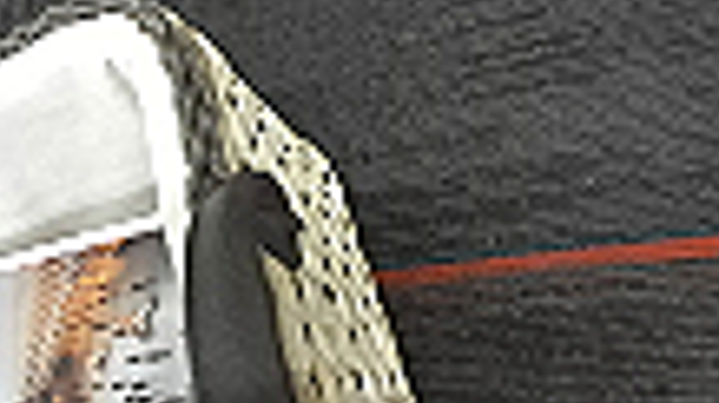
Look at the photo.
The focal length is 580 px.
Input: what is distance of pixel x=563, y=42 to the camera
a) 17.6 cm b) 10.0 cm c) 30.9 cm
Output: c
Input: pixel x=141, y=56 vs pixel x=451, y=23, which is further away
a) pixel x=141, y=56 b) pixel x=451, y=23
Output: b
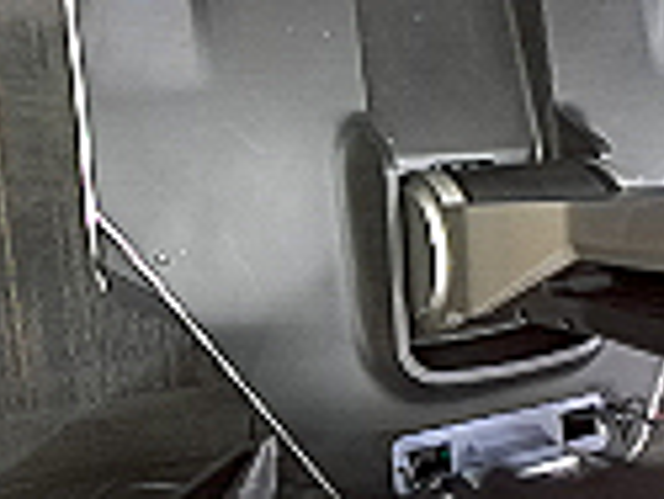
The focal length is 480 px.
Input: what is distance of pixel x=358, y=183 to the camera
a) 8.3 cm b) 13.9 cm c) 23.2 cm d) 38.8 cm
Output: d
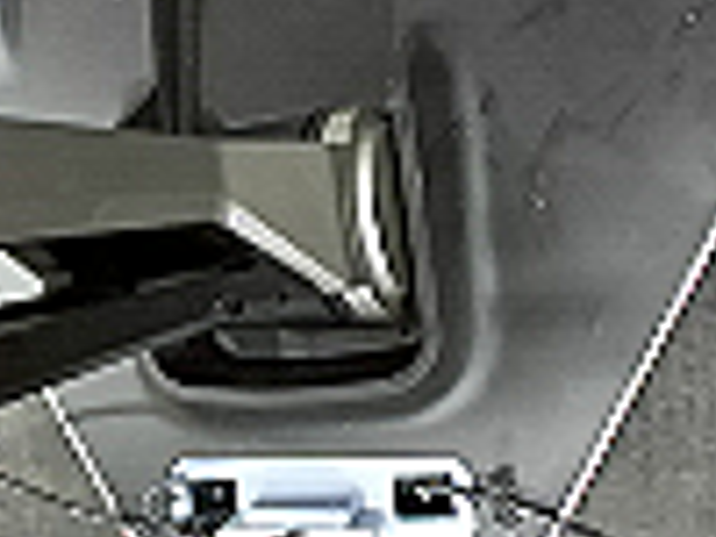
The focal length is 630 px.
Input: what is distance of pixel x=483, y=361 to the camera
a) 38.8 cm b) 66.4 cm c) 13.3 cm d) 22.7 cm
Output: a
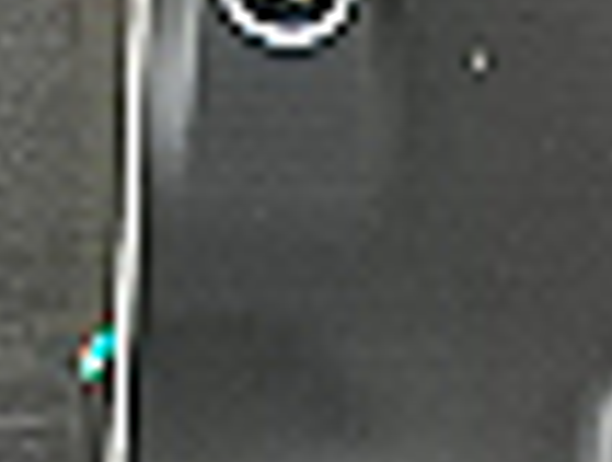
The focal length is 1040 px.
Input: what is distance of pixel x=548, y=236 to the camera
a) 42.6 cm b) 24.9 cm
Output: a
